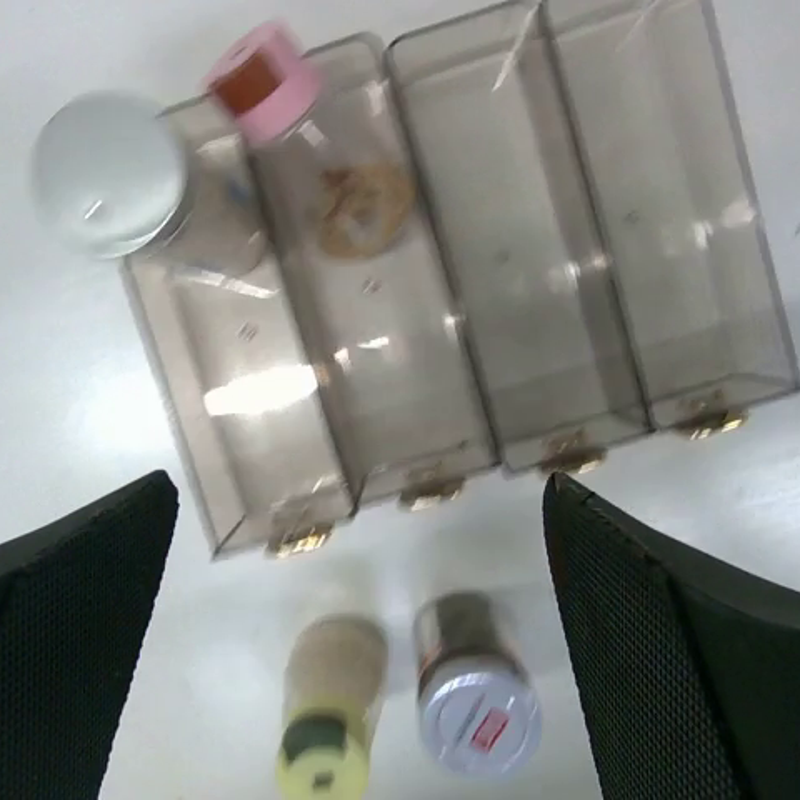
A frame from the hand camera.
Which of the yellow-capped bottle at (324, 734) and the grey cap at (107, 170) is closer to the fingertips of the robot arm?
Answer: the grey cap
how much left or right till im lined up with the pink-capped bottle at (260, 79)
Answer: 48 mm left
Measure the gap from the fingertips to the squat red-rimmed jar at (479, 715).
Answer: 228 mm
If the hand keeps moving straight where it points, how far until the fingertips are level with the pink-capped bottle at (260, 79)?
Answer: 206 mm
